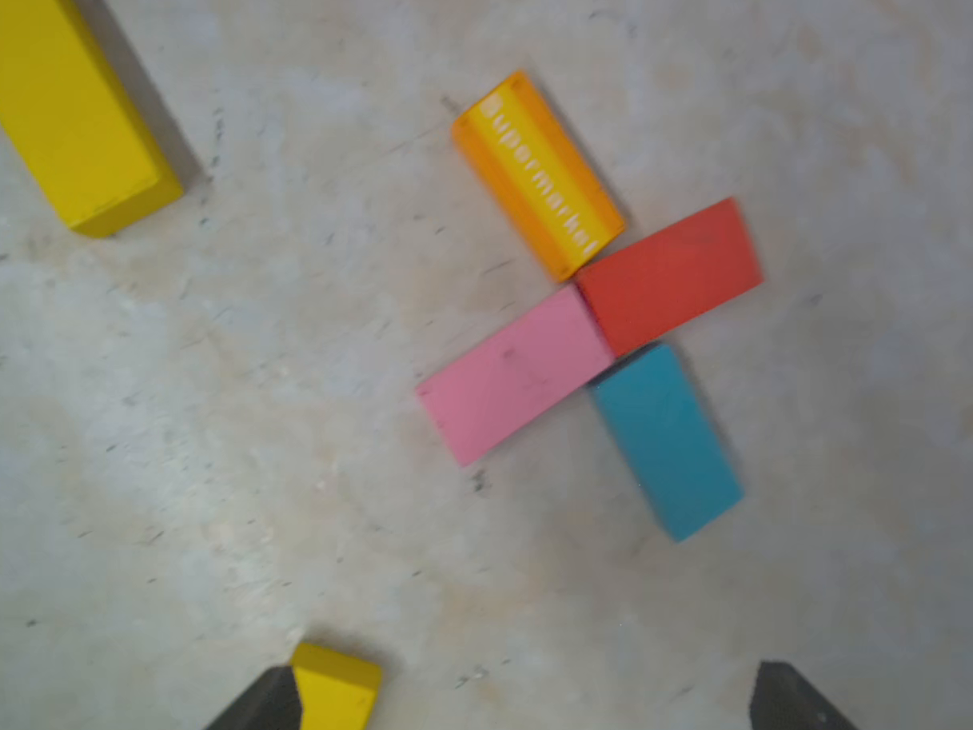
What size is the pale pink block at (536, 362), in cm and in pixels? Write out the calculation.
Physical size ≈ 5.9 cm
Edge pixels: (438, 429), (595, 323)
Size in the image = √((595 − 438)² + (429 − 323)²) = 189 px
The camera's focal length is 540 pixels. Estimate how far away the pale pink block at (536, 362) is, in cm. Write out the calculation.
Distance = focal length × physical size / size in the image = 540 × 5.9 / 189 = 16.9 cm
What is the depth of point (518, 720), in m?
0.19
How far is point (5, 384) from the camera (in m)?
0.16
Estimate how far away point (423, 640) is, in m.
0.18
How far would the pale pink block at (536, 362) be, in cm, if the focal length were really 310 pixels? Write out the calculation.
Distance = focal length × physical size / size in the image = 310 × 5.9 / 189 = 9.7 cm
